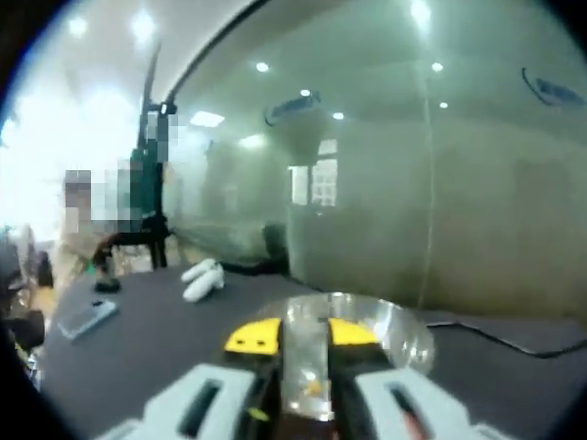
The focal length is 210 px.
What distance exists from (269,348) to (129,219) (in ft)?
2.601

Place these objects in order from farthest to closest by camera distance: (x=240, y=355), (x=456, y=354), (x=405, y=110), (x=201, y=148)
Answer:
(x=201, y=148) > (x=405, y=110) > (x=456, y=354) > (x=240, y=355)

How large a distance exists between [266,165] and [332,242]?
1.149 ft

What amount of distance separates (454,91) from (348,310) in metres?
0.495

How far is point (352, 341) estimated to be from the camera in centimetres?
8.0

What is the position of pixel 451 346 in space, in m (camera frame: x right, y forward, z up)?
(0.250, 0.208, -0.202)

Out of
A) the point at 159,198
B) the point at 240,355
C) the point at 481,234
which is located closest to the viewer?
the point at 240,355

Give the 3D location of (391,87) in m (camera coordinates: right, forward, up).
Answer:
(0.232, 0.382, 0.325)

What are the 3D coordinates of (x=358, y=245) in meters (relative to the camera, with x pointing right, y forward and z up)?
(0.163, 0.496, -0.065)

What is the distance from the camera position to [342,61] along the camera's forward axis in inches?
17.86

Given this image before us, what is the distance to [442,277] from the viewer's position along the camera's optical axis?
0.349 meters

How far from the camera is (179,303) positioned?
0.388 metres

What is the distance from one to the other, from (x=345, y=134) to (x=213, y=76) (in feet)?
3.493

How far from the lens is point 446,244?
0.343 meters

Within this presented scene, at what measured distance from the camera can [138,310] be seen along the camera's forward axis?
31.8cm

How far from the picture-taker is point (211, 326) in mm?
321

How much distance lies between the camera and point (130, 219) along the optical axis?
0.595m

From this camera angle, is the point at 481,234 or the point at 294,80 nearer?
the point at 481,234

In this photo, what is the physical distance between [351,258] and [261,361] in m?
0.479

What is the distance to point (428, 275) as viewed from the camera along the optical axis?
37.4 centimetres

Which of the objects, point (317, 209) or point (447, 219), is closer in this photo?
point (447, 219)

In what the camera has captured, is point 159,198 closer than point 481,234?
No

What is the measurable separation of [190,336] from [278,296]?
236mm
